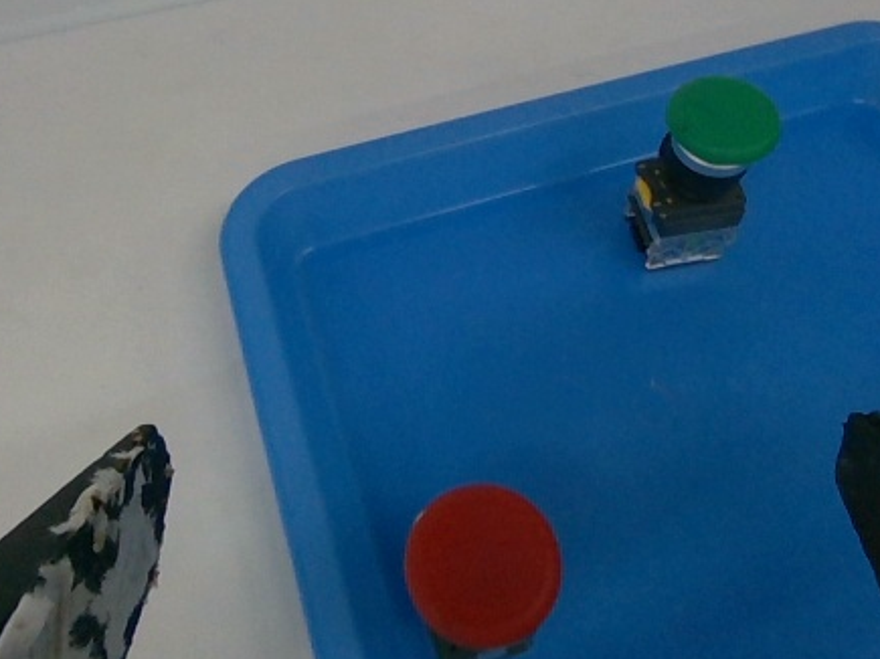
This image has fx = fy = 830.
In this shot, the vertical image direction of the shallow blue tray located at (452, 312) with respect to the red button is up.
Pushing the red button to the shallow blue tray located at (452, 312) moves it, in depth from the camera, farther
